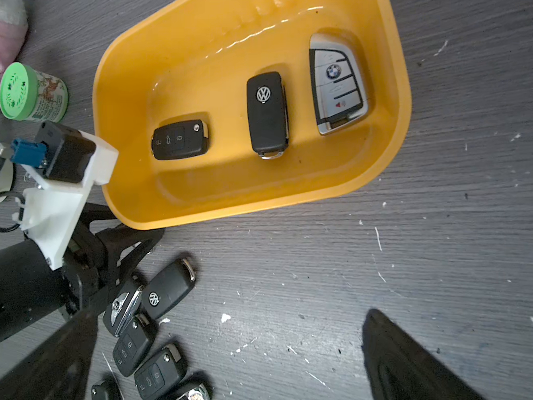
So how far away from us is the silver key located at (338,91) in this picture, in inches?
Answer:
approximately 8.1 inches
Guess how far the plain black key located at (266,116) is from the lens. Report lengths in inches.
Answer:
approximately 9.0 inches
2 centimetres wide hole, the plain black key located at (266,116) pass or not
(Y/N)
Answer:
N
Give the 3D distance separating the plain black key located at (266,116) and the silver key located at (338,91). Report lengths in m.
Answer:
approximately 0.059 metres
